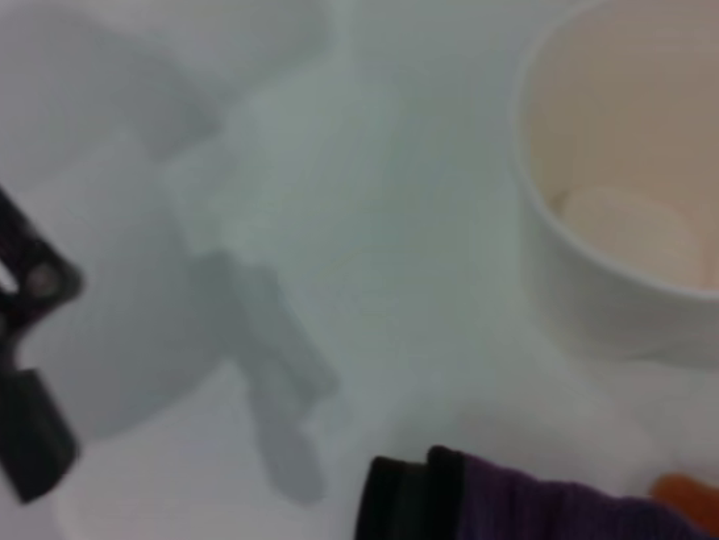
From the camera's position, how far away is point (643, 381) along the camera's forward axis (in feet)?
0.80

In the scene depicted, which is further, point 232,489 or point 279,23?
point 279,23

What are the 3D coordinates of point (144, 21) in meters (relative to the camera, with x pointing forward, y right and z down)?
(0.304, -0.081, -0.093)

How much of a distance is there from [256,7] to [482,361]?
0.522 feet

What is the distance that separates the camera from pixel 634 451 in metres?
0.24

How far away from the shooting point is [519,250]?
256mm

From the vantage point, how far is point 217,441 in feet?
0.81

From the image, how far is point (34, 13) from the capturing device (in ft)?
1.01

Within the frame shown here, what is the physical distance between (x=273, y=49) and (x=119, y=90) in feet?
0.19

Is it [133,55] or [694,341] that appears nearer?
[694,341]

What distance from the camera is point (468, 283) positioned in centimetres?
25.8

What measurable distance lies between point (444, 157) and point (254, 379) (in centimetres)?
9.9

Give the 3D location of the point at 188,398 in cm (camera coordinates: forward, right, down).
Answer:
(25.1, -5.3, 4.0)

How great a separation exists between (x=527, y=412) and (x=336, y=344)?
63 mm

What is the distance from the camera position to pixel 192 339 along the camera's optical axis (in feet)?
0.85

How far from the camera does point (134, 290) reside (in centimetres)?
26.6

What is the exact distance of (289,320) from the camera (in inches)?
10.16

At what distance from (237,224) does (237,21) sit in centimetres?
8.3

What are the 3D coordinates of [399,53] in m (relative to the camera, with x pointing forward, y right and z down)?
(0.292, 0.015, -0.079)

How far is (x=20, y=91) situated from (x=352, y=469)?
183mm
